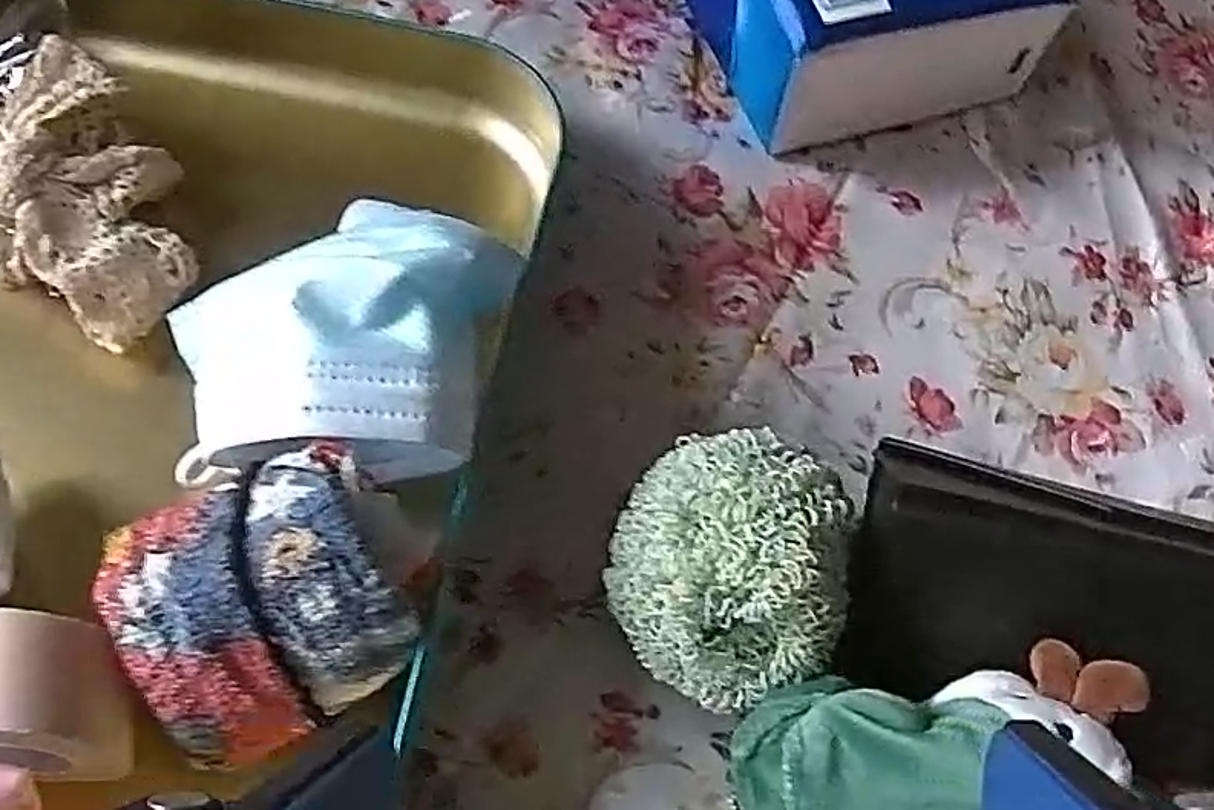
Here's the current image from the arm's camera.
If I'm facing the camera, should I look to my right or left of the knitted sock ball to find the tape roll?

right

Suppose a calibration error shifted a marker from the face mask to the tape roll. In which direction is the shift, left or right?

left

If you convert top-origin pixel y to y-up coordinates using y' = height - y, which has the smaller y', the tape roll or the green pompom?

the tape roll

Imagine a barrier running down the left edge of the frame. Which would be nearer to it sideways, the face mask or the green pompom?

the face mask

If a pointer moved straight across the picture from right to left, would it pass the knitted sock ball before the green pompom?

no

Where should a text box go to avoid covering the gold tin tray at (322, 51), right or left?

right

